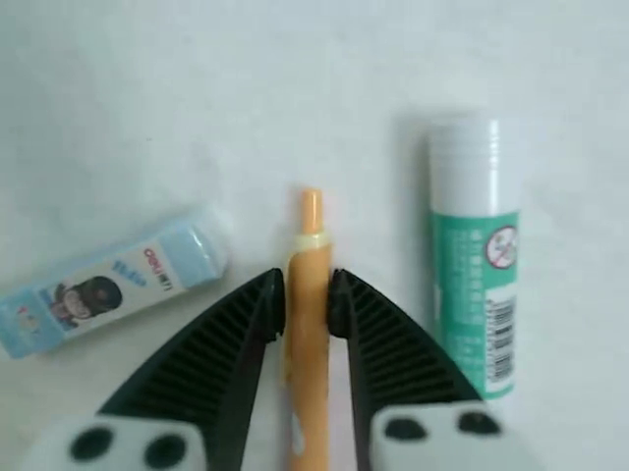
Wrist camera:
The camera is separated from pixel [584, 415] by 145 mm.
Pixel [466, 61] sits 116 mm from the camera.
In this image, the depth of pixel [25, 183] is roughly 121 mm.
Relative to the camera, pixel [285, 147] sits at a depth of 121 mm.
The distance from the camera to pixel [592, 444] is 147 mm.
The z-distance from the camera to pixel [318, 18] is 111 mm.
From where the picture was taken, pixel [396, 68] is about 116 mm away.
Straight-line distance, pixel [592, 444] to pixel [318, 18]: 158 mm.
